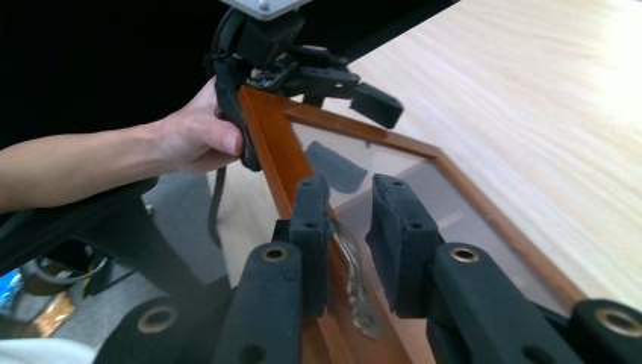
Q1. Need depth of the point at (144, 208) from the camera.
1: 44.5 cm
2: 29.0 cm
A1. 1

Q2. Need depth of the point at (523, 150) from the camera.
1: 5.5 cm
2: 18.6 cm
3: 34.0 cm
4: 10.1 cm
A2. 3

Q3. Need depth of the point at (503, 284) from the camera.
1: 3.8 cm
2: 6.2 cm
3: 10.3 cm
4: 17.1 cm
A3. 2

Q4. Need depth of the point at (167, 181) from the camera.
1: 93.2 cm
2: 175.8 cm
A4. 2

